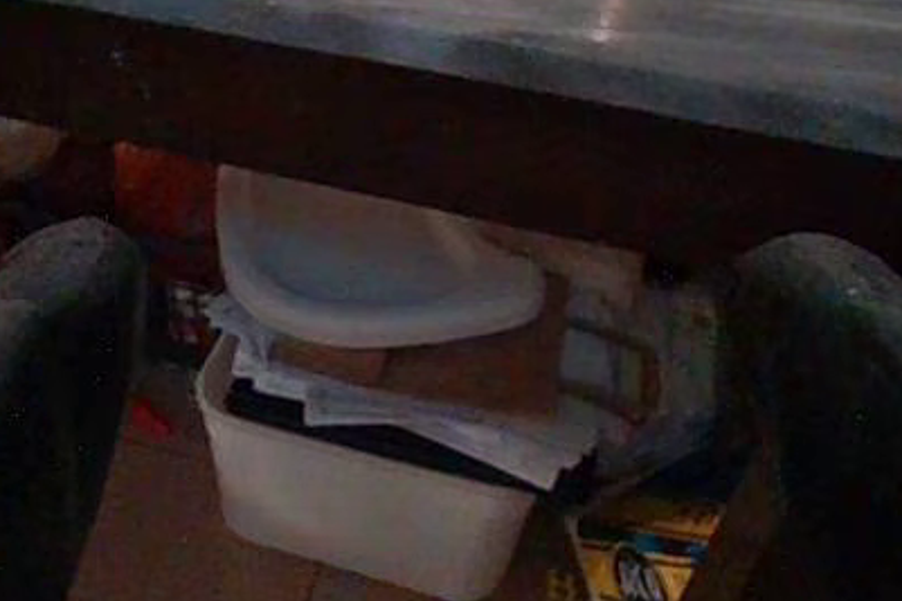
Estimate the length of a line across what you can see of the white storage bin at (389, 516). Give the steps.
Real size ≈ 30.7 cm
Endpoints: (206, 421), (503, 576)
Apparent size = √((503 - 206)² + (576 - 421)²) = 335 px
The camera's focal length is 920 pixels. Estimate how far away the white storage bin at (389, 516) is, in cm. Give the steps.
Depth = focal length · real size / apparent size = 920 · 30.7 / 335 = 84.3 cm
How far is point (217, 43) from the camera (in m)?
0.331
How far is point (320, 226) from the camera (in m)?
0.854
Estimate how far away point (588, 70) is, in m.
0.282
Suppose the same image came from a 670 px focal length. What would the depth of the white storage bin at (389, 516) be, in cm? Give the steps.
Depth = focal length · real size / apparent size = 670 · 30.7 / 335 = 61.4 cm
